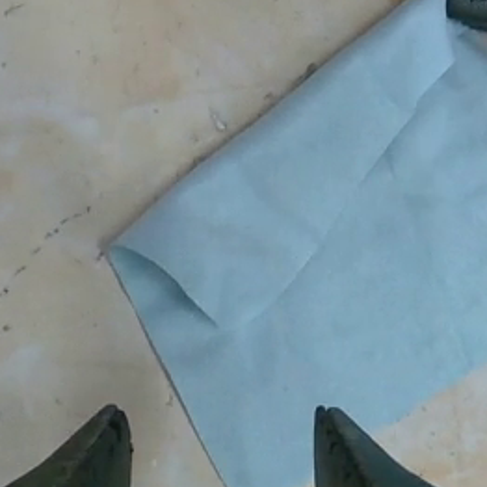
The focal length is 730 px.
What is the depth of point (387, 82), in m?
0.20
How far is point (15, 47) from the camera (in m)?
0.18
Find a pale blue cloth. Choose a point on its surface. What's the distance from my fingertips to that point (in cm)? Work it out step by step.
Where the fingertips would meet: pixel (222, 427), depth ≈ 14.9 cm
Pale blue cloth: pixel (367, 244), depth ≈ 21.1 cm
Ahead = object depth - fingertip depth = 21.1 - 14.9 = 6.2 cm
Right of the fingertips ≈ 4.2 cm
Down from the fingertips ≈ -4.5 cm
Total distance = √(ahead² + right² + down²) = √(6.2² + 4.2² + (-4.5)²) = 8.7 cm
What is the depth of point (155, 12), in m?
0.19
